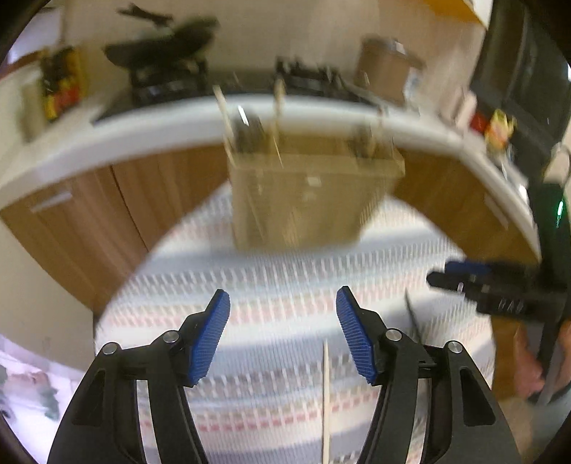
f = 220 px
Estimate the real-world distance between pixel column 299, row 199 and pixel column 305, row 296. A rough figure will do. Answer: 12 cm
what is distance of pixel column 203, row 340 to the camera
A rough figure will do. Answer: 8 cm
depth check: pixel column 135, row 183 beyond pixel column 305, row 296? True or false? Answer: true
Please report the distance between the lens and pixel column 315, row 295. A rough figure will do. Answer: 27 cm
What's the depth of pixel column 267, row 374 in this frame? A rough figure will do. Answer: 20 cm
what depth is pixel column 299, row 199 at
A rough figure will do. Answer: 23 cm
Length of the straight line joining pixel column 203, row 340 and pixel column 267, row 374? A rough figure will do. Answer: 16 cm
